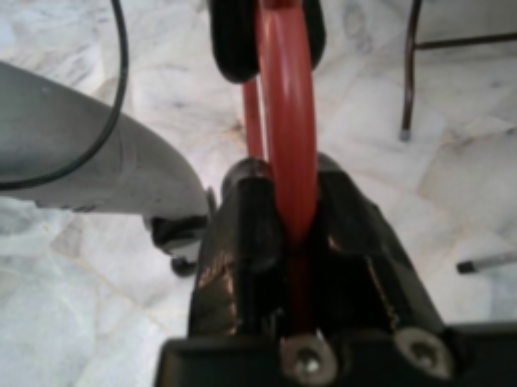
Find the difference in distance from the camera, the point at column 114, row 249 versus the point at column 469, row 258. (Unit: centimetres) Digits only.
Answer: 16.4
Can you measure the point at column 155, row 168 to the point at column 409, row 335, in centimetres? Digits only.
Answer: 25.0
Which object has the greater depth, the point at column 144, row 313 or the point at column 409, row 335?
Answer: point at column 144, row 313
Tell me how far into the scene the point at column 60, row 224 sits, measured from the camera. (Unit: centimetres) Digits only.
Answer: 98.3
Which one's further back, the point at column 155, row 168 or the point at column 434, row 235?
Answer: point at column 434, row 235
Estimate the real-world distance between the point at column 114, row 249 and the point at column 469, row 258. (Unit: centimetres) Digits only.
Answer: 89.1
